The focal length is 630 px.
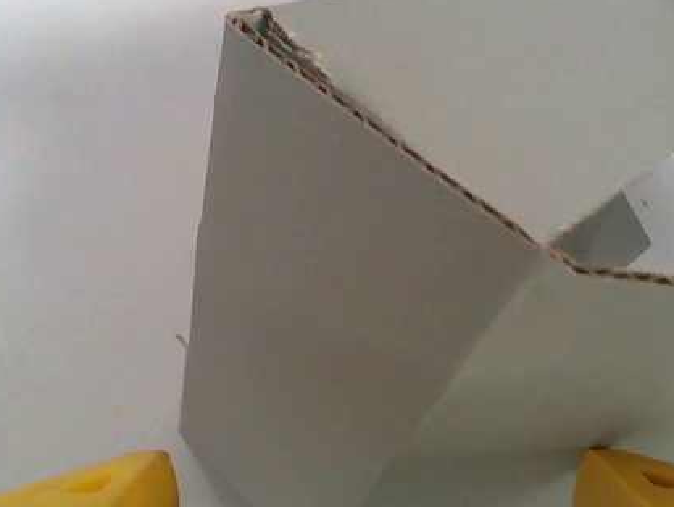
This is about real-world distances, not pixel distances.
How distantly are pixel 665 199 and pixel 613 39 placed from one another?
20.0 cm

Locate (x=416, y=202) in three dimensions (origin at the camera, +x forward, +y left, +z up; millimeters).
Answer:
(61, -8, 5)

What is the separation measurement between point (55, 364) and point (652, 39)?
0.13 meters

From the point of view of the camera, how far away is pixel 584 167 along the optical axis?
2.65 inches

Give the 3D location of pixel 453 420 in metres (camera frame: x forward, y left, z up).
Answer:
(0.075, -0.014, -0.020)

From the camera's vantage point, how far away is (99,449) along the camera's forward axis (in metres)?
0.14

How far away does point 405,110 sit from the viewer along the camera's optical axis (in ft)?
0.21

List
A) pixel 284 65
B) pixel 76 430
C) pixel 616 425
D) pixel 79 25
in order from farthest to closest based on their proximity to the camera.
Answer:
pixel 79 25, pixel 76 430, pixel 616 425, pixel 284 65

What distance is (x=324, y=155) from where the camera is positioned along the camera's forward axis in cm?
6.6

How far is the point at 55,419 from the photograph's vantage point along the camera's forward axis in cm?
13.6

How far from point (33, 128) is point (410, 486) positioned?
129mm

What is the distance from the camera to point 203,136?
0.18m

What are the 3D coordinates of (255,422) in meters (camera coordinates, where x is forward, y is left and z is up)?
(0.104, 0.013, -0.028)

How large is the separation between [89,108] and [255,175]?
0.370 ft

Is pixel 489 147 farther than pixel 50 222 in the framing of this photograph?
No

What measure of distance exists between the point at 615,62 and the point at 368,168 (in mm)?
44

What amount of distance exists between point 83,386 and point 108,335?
0.042 feet

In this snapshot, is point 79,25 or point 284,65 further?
point 79,25

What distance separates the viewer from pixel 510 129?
0.07 m

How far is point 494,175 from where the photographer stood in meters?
0.06

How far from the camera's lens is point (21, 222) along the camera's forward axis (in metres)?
0.15

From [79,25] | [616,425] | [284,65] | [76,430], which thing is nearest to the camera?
[284,65]

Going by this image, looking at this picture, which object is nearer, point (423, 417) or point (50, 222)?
point (423, 417)
